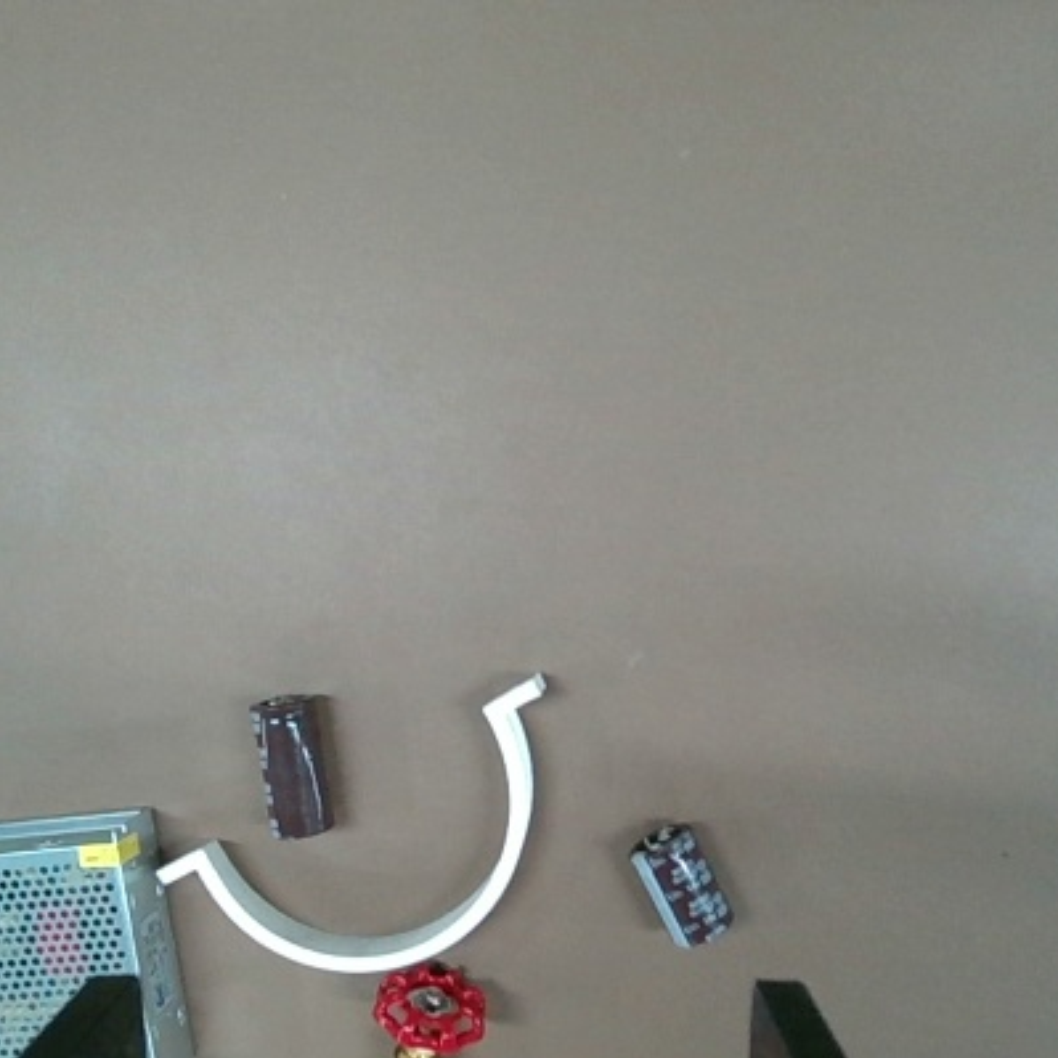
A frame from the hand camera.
- In a y-up frame laid over the photo, is the y component of the offset vector from the dark maroon capacitor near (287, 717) toward the red valve positive or negative?
= negative
- Within the frame, could more equal-width items be lined up side by side to the left of the dark maroon capacitor than to its right?
= no
- Which of the image's two halves, right or left, should you print if you want the dark maroon capacitor out of the print?
= right
